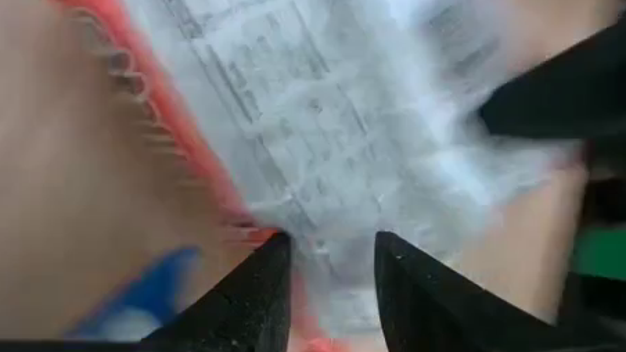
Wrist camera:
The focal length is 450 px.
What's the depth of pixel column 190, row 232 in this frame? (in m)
0.149 meters
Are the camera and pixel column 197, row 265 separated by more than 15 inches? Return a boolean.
false
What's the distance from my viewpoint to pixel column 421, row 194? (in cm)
13.0 centimeters
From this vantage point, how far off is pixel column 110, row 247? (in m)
0.132 meters
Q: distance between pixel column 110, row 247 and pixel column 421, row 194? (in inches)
3.7 inches
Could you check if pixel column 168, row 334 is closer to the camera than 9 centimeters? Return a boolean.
true
